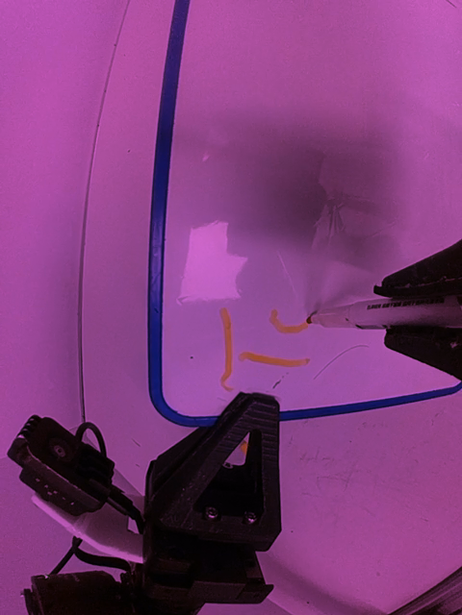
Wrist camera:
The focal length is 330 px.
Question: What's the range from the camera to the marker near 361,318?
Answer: 106mm

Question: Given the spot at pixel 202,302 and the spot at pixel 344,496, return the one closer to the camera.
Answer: the spot at pixel 202,302

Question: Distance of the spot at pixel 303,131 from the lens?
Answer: 116mm

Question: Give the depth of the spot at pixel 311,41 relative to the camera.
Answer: 103mm

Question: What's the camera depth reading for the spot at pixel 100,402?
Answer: 626mm

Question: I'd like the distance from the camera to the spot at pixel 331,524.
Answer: 334mm

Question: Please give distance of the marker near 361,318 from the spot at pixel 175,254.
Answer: 70mm

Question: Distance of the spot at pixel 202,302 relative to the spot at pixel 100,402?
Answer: 589mm

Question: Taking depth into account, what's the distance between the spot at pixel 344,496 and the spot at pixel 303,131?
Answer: 355mm

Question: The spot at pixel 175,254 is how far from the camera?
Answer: 120mm

